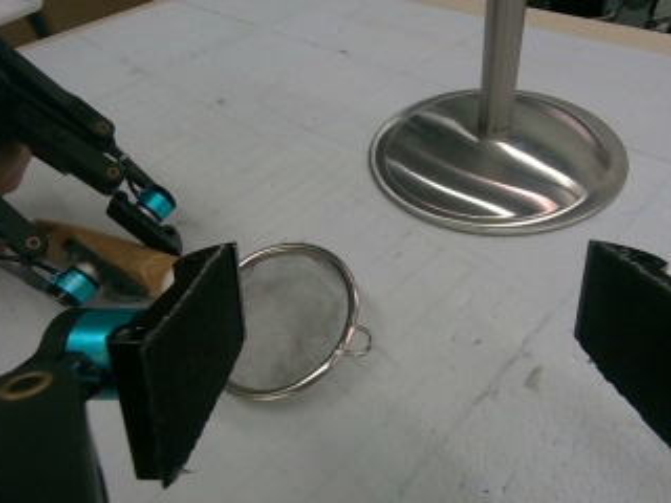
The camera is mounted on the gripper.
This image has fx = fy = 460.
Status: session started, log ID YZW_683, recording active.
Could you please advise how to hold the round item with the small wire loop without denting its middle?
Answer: Grip it by the rim.
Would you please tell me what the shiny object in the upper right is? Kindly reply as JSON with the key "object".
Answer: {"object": "round metal base with an upright pole"}
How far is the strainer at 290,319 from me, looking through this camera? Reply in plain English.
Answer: The depth at the strainer at 290,319 is 20.5 cm.
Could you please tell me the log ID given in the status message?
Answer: The log ID is YZW_683.
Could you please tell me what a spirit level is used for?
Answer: A spirit level is used to check whether a surface is perfectly horizontal or vertical.
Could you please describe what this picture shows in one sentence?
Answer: Black and teal robotic grippers are over a white tabletop with a metal mesh strainer and a shiny round metal base supporting a pole.
